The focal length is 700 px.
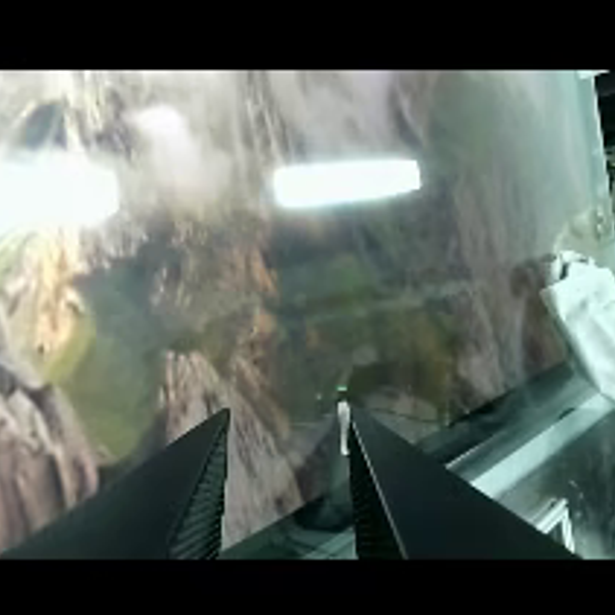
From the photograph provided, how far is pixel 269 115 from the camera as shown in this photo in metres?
0.59

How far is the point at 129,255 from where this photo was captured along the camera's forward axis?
0.49m

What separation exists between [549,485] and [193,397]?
0.61 m

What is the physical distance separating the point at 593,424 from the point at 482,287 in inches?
14.42

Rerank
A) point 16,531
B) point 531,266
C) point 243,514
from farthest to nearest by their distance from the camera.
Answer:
point 531,266, point 243,514, point 16,531

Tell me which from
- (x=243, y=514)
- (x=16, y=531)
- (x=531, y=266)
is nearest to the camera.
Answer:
(x=16, y=531)

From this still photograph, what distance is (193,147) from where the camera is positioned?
0.53 meters

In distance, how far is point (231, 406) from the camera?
1.779 ft

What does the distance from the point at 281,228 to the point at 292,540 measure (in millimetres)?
264

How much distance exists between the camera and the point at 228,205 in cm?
55.6

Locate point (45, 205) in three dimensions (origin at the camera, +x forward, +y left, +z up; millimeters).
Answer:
(443, 167, 65)

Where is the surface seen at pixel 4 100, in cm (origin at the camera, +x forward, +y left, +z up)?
(42.9, 18.7, 12.8)

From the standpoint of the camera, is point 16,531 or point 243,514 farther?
point 243,514

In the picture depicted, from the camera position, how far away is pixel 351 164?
2.199 ft

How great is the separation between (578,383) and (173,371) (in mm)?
713

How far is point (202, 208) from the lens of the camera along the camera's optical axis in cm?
53.6

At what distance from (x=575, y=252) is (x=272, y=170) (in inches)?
23.48

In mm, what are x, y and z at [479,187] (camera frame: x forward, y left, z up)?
(839, -203, 141)

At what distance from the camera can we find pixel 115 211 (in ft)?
1.57

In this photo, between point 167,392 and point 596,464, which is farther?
point 596,464

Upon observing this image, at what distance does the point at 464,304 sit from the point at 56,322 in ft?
1.62

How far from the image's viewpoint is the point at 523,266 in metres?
0.91
